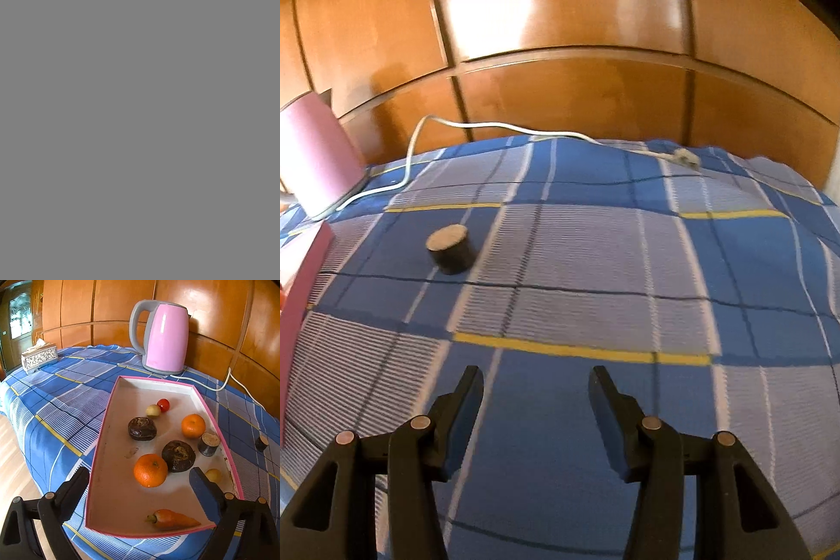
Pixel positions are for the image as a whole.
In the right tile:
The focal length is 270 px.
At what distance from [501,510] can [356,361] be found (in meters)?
0.147

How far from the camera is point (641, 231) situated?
228 millimetres

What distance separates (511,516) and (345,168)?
1.738 ft

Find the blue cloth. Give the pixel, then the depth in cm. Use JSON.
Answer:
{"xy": [627, 280], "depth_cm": 19.0}

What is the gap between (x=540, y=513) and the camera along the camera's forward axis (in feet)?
0.287

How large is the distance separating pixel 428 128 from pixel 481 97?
130 mm

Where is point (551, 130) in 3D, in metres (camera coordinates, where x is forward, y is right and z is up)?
(0.414, -0.010, 0.264)

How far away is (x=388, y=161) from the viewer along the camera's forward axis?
0.465 meters

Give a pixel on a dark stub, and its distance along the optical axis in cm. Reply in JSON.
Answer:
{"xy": [449, 249], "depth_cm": 18.7}

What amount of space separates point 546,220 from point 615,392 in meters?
0.184

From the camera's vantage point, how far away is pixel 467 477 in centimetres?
10.0

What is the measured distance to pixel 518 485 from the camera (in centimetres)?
9.8

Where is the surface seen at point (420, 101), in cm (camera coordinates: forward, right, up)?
(37.1, -25.3, 35.1)

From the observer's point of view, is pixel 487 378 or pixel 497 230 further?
pixel 497 230

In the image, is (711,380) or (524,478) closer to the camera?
(524,478)

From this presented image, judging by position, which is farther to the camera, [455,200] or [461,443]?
[455,200]

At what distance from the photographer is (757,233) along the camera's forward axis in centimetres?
20.7

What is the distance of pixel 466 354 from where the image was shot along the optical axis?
153 mm

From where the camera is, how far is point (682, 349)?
0.148 m
